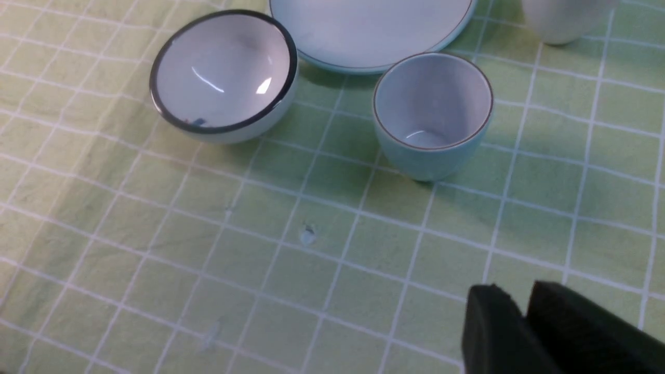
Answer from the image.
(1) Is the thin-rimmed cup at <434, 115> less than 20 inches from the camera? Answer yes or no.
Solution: yes
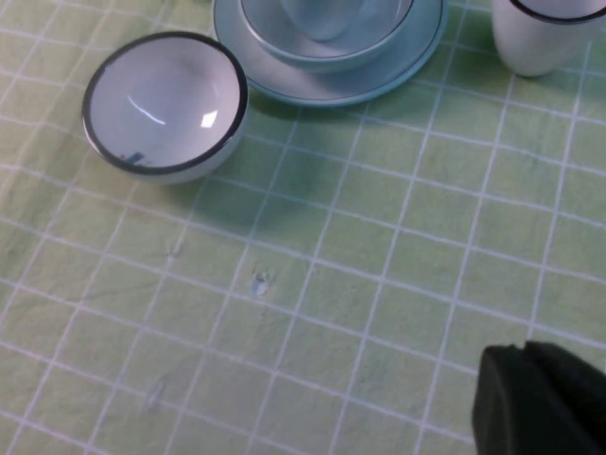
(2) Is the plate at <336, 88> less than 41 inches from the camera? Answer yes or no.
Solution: yes
